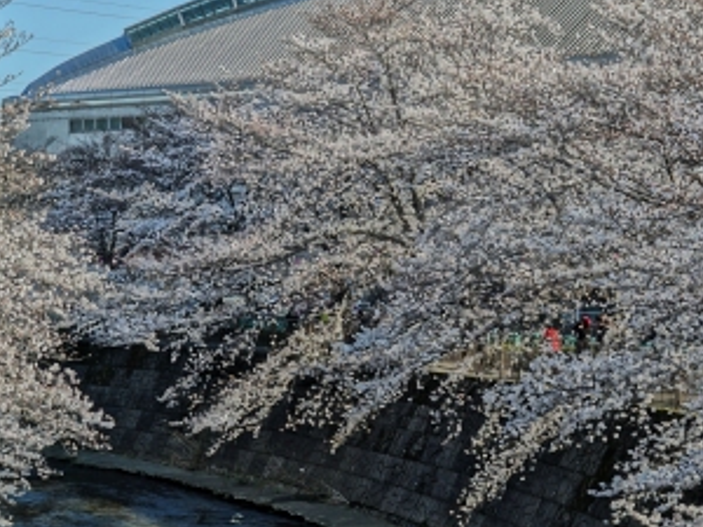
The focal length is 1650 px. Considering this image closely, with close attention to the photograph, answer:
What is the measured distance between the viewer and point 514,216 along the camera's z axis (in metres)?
22.5

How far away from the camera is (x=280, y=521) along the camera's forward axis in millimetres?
30570

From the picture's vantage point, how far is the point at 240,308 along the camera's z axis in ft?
115

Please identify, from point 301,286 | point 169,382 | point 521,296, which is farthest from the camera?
point 169,382

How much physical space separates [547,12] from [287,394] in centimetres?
2956

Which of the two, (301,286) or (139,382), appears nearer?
(301,286)

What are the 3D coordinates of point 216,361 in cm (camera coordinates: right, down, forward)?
(-321, 234, 3931)

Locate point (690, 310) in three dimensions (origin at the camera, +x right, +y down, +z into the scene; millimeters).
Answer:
(2654, 367, 12911)

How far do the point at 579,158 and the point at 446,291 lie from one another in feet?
8.92

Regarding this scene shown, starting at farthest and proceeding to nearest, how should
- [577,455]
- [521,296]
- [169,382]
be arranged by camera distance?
[169,382] → [577,455] → [521,296]

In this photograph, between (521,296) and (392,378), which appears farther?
(392,378)

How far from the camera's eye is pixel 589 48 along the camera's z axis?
51.9 metres

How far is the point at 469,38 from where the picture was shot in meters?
30.2

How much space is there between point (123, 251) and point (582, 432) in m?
32.1

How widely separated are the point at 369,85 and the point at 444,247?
8842 mm

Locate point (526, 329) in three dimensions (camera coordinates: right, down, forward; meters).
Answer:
(2.26, 0.85, 21.38)

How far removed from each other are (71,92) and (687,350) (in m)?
66.8

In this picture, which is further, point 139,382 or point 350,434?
point 139,382

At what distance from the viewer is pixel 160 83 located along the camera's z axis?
75379 millimetres

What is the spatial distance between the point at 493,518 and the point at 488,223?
5.85m

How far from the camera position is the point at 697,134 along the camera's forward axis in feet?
43.6

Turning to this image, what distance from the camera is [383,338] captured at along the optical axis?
84.5 feet

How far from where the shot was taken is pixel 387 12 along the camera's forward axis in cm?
3141
